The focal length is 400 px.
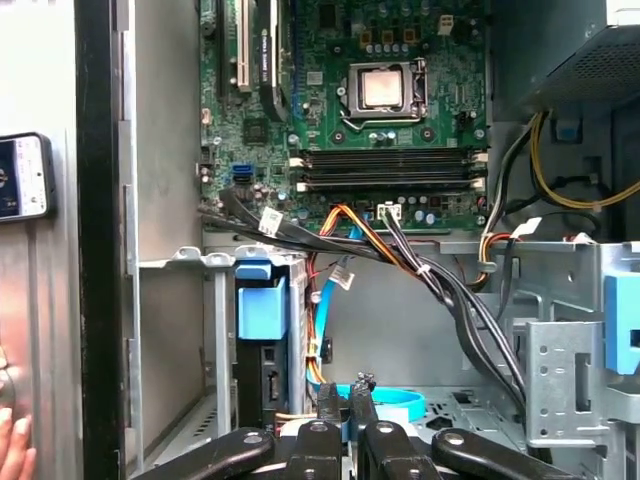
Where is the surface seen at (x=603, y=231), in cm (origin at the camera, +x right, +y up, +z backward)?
(23.5, 1.1, -32.4)

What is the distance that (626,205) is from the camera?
314 millimetres

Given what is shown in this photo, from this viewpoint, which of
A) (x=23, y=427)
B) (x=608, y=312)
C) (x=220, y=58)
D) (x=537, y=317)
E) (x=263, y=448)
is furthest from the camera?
(x=23, y=427)

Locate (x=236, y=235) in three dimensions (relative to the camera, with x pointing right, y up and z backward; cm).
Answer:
(-7.4, 0.8, -35.3)

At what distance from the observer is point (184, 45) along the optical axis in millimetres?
318

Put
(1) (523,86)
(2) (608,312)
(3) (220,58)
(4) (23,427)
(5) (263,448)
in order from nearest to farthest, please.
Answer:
(5) (263,448) → (2) (608,312) → (1) (523,86) → (3) (220,58) → (4) (23,427)

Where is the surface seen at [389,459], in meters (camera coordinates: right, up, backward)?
(0.016, -0.050, -0.091)

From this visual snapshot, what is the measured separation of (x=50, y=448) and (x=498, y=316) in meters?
0.418

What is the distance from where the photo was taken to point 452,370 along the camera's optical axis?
1.157 feet

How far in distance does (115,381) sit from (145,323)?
0.211ft

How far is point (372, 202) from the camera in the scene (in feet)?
1.080

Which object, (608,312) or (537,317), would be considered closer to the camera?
(608,312)

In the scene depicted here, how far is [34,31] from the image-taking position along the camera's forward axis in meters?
0.371

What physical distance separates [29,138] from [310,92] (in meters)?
0.261

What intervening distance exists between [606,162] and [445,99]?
0.148 m

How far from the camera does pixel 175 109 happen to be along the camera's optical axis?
30.0 cm

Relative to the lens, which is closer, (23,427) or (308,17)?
(308,17)

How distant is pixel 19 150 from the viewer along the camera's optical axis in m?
0.360

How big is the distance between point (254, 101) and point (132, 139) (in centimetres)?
16.9

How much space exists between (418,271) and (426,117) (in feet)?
0.457

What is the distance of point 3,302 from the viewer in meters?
0.374

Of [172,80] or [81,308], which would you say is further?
[172,80]

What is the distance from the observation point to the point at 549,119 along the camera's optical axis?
0.335 meters
